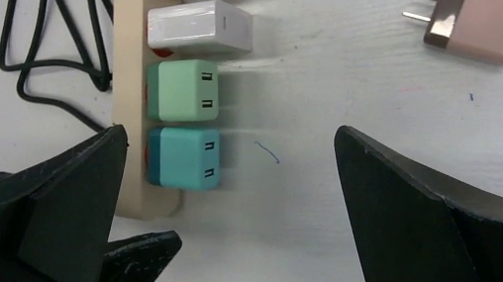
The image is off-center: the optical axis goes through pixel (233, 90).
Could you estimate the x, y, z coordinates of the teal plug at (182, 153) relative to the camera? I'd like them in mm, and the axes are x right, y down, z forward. (-33, 41, 254)
